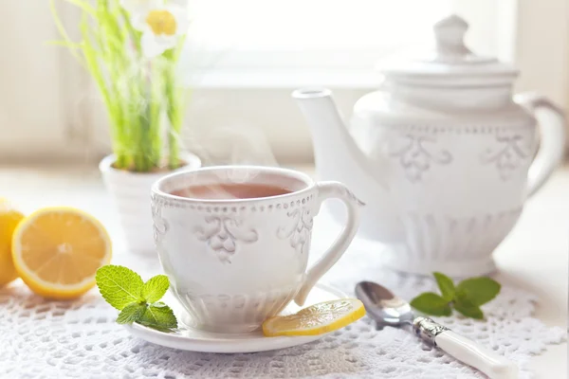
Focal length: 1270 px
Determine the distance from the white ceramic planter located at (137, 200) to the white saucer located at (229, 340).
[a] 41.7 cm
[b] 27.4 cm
[b]

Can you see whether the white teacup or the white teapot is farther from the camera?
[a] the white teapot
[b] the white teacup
[a]

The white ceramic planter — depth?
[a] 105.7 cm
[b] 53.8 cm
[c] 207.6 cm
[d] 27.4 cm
[a]

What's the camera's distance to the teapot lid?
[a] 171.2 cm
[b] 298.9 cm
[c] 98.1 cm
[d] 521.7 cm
[c]

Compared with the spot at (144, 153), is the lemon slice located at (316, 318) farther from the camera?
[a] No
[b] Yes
[a]

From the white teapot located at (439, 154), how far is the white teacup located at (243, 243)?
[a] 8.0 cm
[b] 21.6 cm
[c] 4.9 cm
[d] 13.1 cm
[b]

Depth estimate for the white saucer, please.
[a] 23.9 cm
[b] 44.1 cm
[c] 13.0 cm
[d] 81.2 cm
[d]

